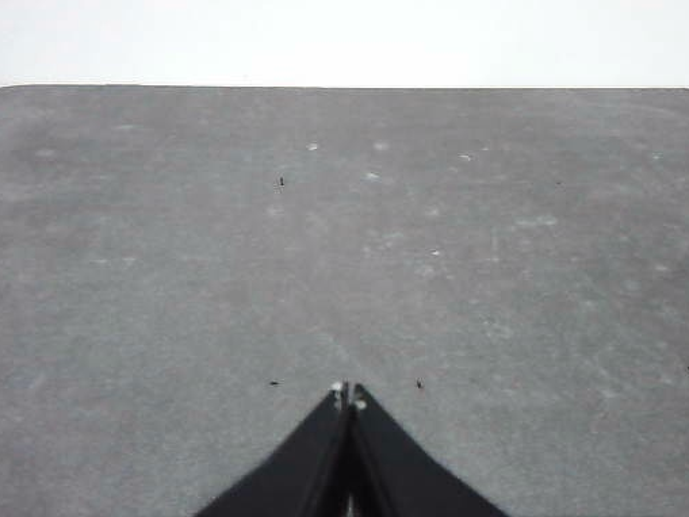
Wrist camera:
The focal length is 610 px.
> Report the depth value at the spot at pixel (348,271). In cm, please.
40.2 cm.
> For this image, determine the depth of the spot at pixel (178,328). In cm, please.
34.4 cm.
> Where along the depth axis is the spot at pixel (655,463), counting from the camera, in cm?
27.1 cm.
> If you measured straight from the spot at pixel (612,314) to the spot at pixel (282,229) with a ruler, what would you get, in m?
0.227 m.
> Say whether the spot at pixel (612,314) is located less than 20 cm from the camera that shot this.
No.
